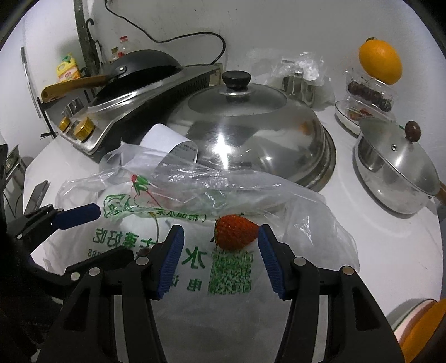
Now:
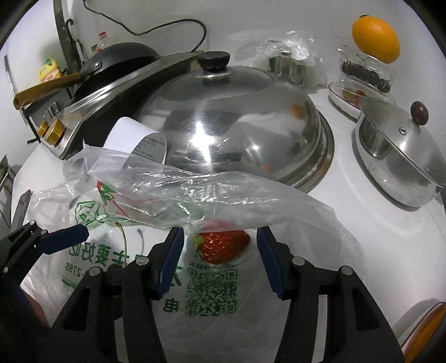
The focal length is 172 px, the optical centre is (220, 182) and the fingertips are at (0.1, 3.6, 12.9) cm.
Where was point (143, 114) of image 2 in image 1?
[170, 123]
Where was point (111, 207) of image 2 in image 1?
[144, 197]
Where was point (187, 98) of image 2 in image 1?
[212, 112]
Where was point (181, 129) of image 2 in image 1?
[205, 138]
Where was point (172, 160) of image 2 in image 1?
[200, 163]
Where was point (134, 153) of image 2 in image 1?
[171, 153]
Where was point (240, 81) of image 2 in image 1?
[258, 100]
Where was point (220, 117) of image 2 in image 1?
[239, 130]
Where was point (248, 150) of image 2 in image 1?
[262, 160]
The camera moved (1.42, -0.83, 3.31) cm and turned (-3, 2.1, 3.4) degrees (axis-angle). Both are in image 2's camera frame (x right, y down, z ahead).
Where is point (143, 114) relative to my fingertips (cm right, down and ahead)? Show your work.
In image 1: (170, 123)
Lens distortion: too large to triangulate
Estimated depth ≈ 18.8 cm
Right of the camera ≈ -9.6 cm
Down from the camera ≈ -8.5 cm
From the fingertips = (right, down, depth) − fingertips = (-9.6, -8.5, 18.8) − (0.1, 3.6, 12.9) = (-9.7, -12.1, 5.9) cm
Between the fingers? no
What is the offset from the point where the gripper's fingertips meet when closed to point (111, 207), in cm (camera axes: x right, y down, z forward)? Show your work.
In image 1: (144, 197)
Lens distortion: too large to triangulate
Estimated depth ≈ 11.4 cm
Right of the camera ≈ -8.5 cm
Down from the camera ≈ 1.9 cm
From the fingertips = (right, down, depth) − fingertips = (-8.5, 1.9, 11.4) − (0.1, 3.6, 12.9) = (-8.6, -1.7, -1.5) cm
Between the fingers? no
